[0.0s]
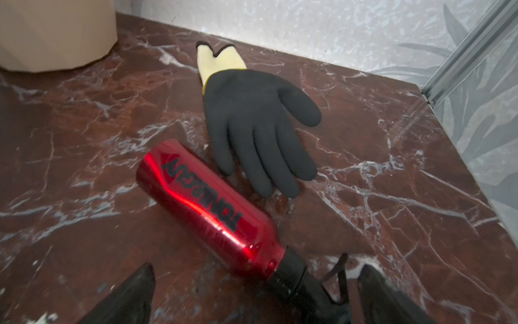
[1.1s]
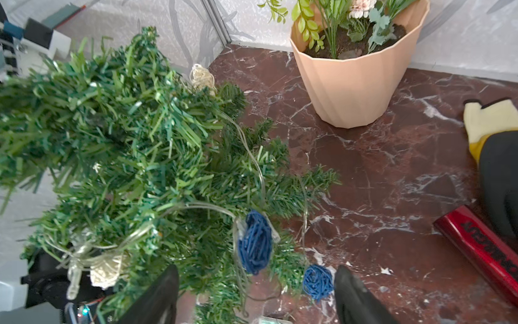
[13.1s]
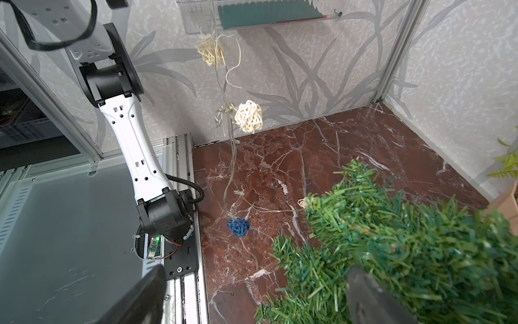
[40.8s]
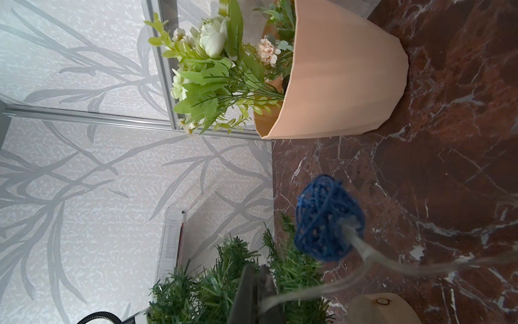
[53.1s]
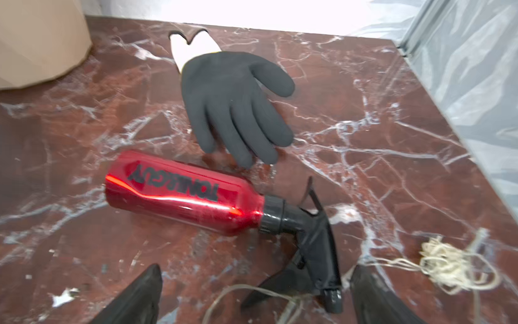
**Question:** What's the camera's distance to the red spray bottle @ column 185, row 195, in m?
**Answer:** 0.16

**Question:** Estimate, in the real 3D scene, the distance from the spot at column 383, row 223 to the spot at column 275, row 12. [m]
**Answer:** 0.39

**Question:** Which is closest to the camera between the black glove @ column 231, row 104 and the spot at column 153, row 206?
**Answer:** spot at column 153, row 206

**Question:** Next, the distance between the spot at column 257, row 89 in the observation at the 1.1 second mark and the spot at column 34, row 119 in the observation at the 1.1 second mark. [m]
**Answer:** 0.54

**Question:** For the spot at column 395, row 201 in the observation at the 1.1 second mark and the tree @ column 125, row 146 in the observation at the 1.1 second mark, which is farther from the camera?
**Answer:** spot at column 395, row 201 in the observation at the 1.1 second mark

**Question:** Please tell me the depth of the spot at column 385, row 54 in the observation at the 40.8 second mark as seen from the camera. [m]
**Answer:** 0.27

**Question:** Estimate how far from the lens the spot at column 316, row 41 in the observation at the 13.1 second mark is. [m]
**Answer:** 0.61

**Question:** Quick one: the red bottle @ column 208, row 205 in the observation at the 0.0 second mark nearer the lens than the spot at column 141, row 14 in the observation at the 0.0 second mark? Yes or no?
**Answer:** yes

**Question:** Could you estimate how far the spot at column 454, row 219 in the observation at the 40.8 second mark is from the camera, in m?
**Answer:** 0.24

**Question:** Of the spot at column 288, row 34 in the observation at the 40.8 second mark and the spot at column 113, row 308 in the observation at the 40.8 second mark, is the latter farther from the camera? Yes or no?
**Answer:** yes

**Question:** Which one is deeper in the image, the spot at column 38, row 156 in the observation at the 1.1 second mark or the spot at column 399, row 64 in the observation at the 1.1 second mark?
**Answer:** spot at column 399, row 64 in the observation at the 1.1 second mark

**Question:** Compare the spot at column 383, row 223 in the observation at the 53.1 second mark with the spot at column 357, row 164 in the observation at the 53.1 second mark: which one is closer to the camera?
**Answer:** spot at column 383, row 223 in the observation at the 53.1 second mark

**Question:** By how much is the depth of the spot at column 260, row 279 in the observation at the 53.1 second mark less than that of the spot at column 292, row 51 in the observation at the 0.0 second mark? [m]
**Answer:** 0.24

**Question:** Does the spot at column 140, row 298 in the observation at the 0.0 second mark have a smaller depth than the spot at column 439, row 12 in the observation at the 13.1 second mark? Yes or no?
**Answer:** yes

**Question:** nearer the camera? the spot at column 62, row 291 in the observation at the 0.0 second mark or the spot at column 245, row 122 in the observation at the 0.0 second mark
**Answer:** spot at column 62, row 291 in the observation at the 0.0 second mark

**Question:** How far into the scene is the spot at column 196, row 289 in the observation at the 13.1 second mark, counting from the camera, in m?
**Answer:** 0.44

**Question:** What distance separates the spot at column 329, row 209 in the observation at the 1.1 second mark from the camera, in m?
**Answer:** 0.39

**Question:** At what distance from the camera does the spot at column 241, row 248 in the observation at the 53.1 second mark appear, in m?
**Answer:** 0.18

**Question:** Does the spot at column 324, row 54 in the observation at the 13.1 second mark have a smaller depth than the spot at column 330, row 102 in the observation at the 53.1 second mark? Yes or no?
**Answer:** no

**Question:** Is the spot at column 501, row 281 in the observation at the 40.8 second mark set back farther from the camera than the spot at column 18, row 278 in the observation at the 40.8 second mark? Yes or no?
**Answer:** no

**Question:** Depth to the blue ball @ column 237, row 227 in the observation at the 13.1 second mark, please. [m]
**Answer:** 0.51

